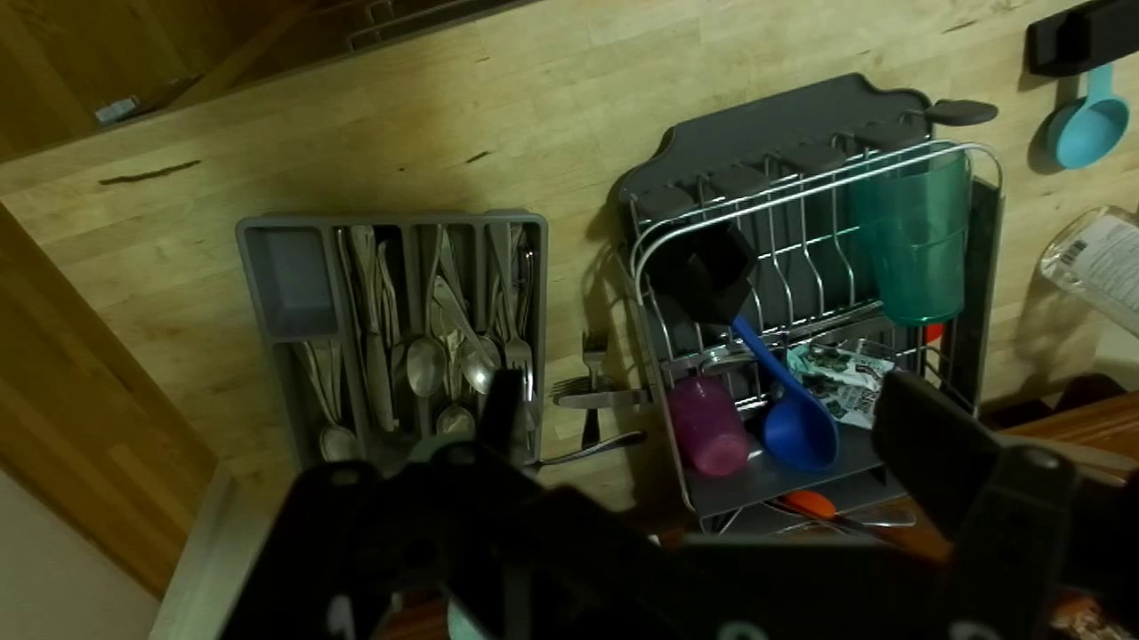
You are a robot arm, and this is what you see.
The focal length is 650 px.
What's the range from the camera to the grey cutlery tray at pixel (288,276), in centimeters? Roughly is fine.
60 cm
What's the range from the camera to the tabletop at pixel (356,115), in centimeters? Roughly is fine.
54 cm
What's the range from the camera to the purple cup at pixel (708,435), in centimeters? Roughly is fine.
63 cm
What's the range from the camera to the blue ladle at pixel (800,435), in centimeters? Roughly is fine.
68 cm
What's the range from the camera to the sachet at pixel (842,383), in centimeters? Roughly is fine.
64 cm
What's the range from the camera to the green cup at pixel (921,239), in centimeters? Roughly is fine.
53 cm
